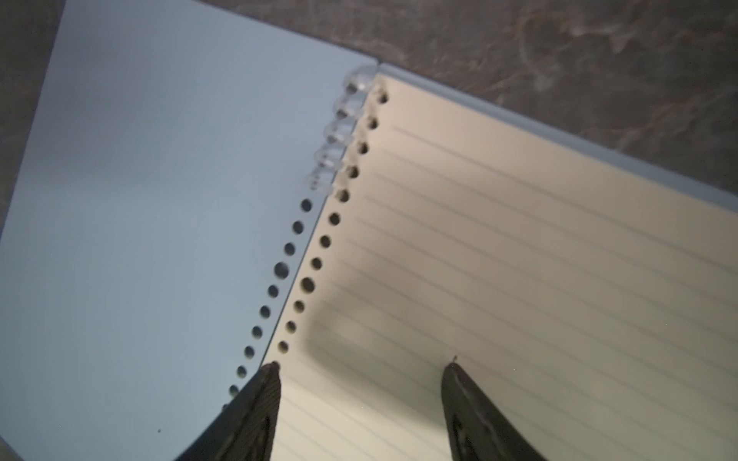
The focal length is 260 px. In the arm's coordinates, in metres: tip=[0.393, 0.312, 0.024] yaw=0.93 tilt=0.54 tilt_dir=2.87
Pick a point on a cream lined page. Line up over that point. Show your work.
Cream lined page: pixel (519, 279)
Where the gripper would land: (368, 361)
Offset right in the image ≈ 0.056 m
Offset up in the image ≈ 0.034 m
Image right, in the arm's axes = (cos(yaw), sin(yaw)) = (cos(0.93), sin(0.93)) = (0.598, 0.802)
Image up, in the arm's axes = (-sin(yaw), cos(yaw)) = (-0.802, 0.598)
Move = offset right * image right + offset up * image up = 0.056 * (0.598, 0.802) + 0.034 * (-0.802, 0.598) = (0.006, 0.065) m
Goal = tip + move = (0.393, 0.312) + (0.006, 0.065) = (0.399, 0.377) m
Length of the move = sqrt(0.006^2 + 0.065^2) = 0.065 m
Lined up already (within 0.02 m)? 0.065 >= 0.02, so no
